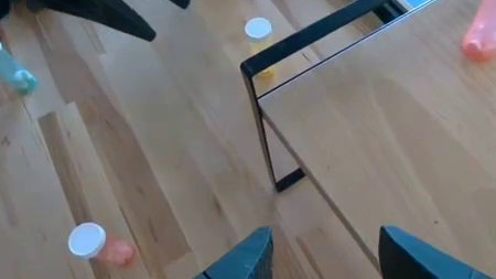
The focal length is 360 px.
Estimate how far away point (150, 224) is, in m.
0.345
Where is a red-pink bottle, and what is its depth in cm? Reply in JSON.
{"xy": [487, 22], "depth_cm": 20.6}
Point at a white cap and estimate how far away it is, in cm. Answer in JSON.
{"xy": [86, 239], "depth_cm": 27.8}
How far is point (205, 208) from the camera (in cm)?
34.9
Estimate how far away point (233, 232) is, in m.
0.340
